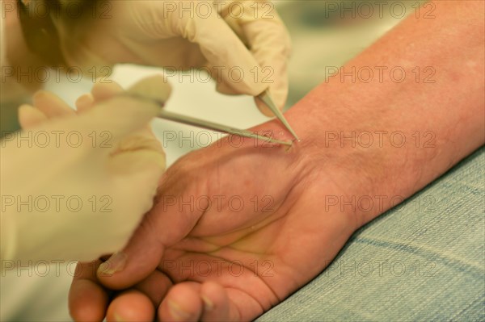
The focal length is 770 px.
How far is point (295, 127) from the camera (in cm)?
43.3
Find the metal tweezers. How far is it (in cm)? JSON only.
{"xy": [229, 128], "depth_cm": 39.1}
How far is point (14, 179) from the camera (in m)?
0.340
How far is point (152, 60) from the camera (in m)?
0.432
